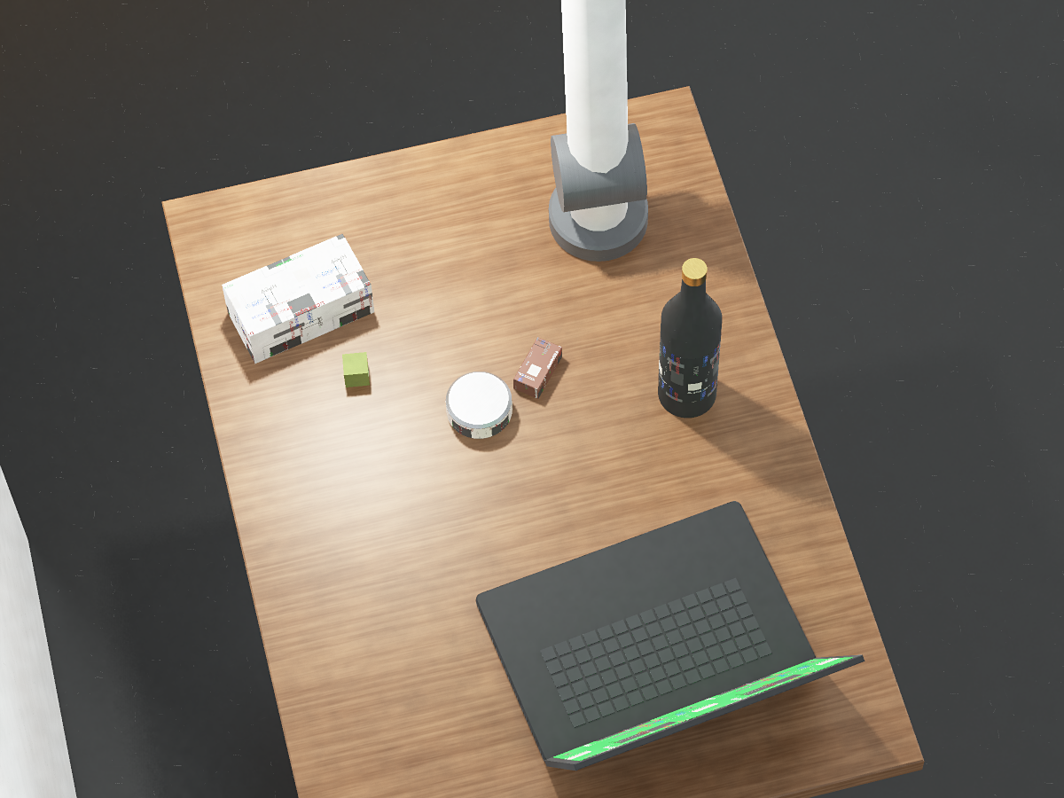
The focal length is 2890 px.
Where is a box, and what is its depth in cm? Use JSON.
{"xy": [537, 368], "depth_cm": 374.0}
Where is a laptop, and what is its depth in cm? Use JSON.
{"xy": [649, 637], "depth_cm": 356.3}
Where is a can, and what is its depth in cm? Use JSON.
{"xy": [479, 404], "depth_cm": 370.4}
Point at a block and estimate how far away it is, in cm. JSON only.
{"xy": [355, 370], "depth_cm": 373.7}
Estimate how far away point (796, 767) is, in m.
3.49
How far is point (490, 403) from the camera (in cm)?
370.5
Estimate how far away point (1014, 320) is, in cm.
480.6
